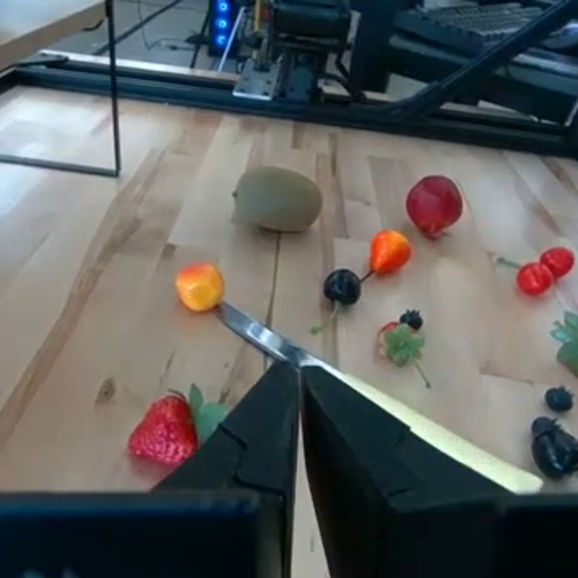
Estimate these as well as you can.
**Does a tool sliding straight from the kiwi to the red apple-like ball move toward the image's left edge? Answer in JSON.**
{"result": "no"}

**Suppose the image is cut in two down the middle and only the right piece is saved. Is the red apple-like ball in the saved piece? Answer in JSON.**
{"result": "yes"}

